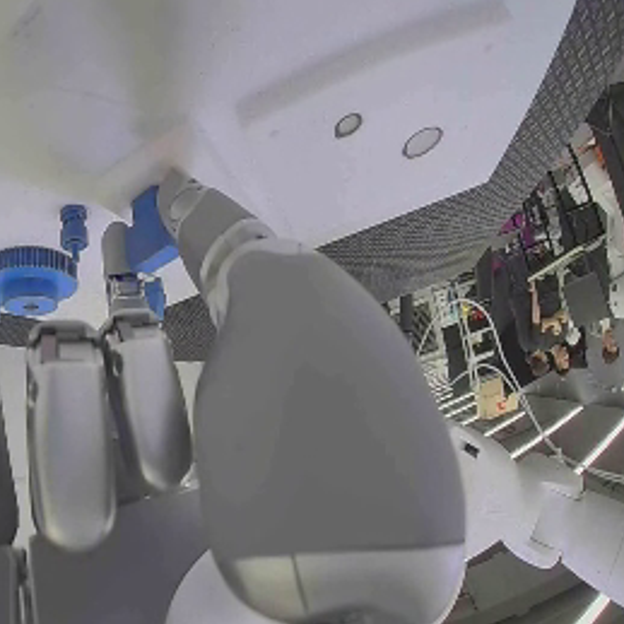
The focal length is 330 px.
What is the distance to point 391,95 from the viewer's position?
12.7 centimetres

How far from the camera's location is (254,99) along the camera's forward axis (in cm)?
11.3

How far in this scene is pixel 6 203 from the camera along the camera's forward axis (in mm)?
96

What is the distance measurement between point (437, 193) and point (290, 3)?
187 millimetres

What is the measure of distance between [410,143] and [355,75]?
0.060 m

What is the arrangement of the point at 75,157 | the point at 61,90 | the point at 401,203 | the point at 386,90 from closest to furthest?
the point at 61,90 < the point at 75,157 < the point at 386,90 < the point at 401,203

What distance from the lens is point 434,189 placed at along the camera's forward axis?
23.1 cm

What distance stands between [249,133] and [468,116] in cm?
11.8

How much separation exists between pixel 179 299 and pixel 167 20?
0.234 m

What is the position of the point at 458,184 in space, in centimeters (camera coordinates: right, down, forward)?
(11.6, -7.4, 23.9)

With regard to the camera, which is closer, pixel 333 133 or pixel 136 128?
pixel 136 128

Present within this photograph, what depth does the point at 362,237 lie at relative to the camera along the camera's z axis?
0.950 ft

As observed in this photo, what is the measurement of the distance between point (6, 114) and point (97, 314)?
20.8 cm

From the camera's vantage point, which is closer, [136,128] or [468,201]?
[136,128]

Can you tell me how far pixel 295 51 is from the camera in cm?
10.1

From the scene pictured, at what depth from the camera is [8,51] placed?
0.169 ft

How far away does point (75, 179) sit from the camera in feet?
0.352

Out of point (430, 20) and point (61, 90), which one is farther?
point (430, 20)

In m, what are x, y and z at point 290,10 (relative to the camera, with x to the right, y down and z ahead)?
(-0.001, -0.075, 0.087)

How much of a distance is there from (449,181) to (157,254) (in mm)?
204

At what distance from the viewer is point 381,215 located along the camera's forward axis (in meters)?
0.245

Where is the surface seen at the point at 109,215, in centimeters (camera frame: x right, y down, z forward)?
(-9.9, -4.0, 13.7)

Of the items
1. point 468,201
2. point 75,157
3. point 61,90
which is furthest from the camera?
point 468,201
